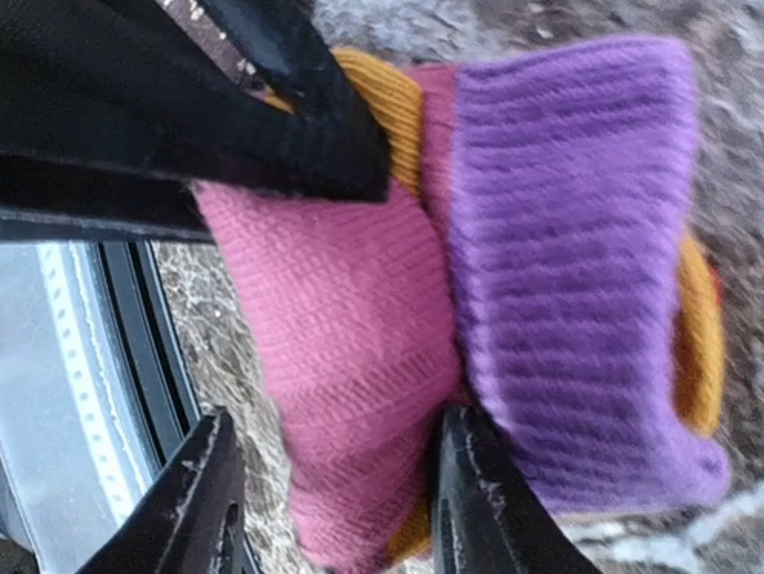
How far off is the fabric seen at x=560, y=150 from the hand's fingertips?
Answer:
5.5 centimeters
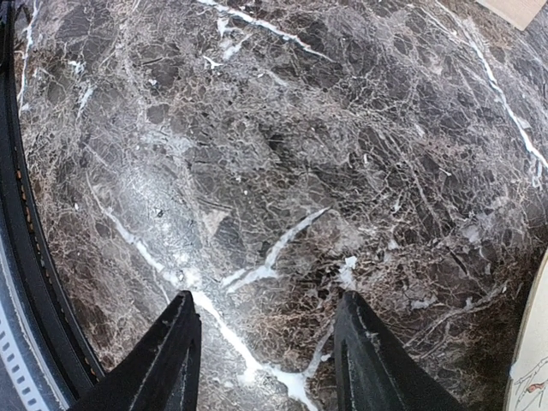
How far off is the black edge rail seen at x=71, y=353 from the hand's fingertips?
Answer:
18.2 centimeters
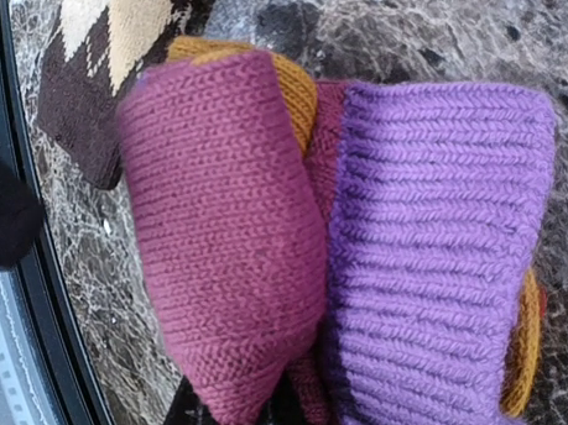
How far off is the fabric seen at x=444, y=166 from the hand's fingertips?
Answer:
5.6 centimeters
